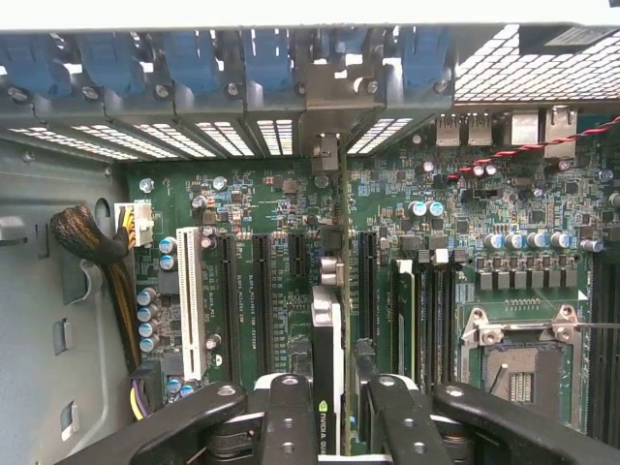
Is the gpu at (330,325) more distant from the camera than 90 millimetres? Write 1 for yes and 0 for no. 1
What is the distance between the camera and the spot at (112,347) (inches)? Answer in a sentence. The camera sees the spot at (112,347) at a depth of 8.2 inches.
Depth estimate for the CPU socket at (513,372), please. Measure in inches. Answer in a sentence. The CPU socket at (513,372) is at a depth of 9.1 inches.
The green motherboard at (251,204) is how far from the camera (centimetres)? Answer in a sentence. The range from the camera to the green motherboard at (251,204) is 22.1 centimetres.
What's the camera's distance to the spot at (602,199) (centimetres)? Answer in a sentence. The spot at (602,199) lies at roughly 22.7 centimetres from the camera.
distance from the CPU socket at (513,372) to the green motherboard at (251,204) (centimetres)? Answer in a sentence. The green motherboard at (251,204) lies at a distance from the CPU socket at (513,372) of about 18.9 centimetres.
